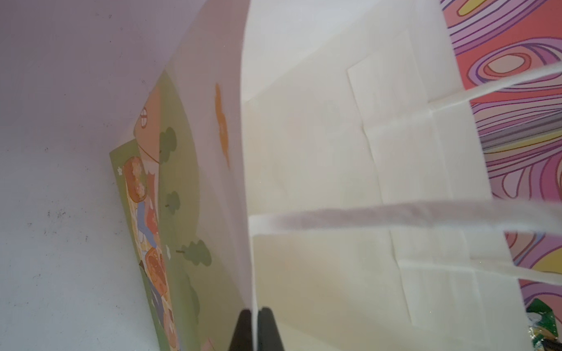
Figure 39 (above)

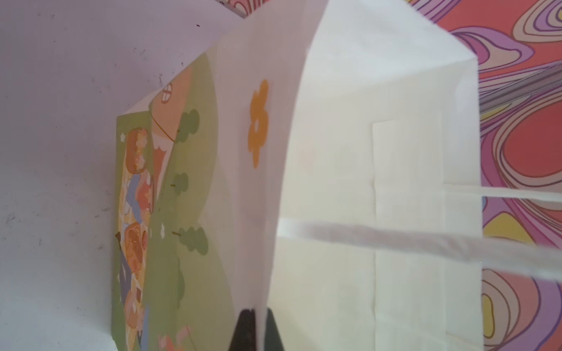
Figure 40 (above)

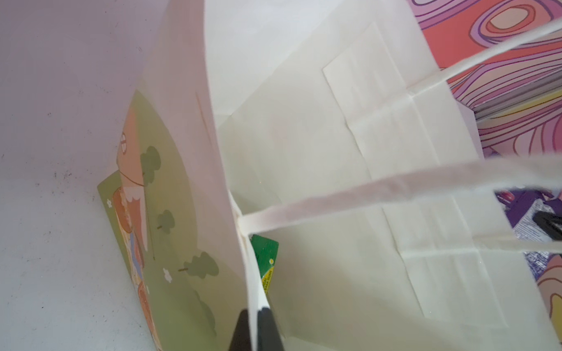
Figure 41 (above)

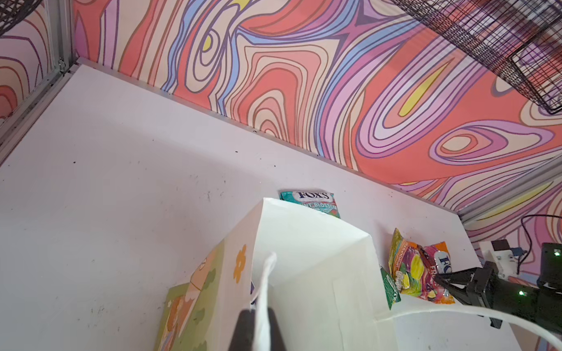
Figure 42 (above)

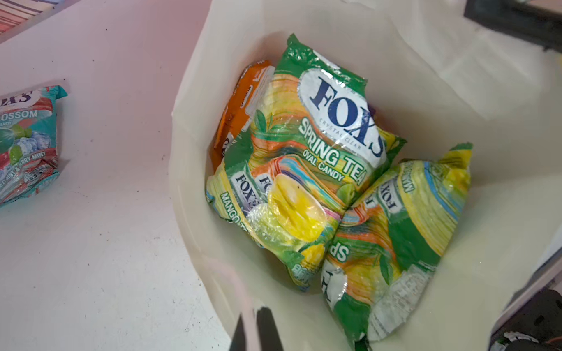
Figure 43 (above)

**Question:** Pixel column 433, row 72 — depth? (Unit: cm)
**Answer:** 17.6 centimeters

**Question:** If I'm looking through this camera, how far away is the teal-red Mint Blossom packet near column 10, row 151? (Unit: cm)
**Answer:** 31.5 centimeters

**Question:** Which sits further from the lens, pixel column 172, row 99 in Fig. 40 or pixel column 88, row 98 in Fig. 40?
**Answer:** pixel column 88, row 98 in Fig. 40

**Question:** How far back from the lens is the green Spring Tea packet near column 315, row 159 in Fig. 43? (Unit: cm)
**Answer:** 19.3 centimeters

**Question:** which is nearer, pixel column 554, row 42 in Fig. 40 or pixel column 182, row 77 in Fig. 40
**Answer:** pixel column 182, row 77 in Fig. 40

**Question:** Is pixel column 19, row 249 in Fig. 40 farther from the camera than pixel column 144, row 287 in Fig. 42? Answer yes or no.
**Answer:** no

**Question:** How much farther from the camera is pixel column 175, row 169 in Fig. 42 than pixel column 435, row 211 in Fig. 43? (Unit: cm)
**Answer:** 32.4 centimeters

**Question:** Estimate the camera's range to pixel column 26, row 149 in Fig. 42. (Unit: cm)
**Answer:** 38.4 centimeters

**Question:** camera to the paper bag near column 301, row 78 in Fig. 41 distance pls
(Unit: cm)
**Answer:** 19.0 centimeters

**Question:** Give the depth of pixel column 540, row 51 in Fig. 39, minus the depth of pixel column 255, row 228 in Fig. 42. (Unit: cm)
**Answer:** 42.9 centimeters

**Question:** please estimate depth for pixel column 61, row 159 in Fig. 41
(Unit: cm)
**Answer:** 25.4 centimeters

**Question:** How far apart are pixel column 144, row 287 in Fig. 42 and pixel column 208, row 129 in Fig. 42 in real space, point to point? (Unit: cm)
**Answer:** 33.7 centimeters

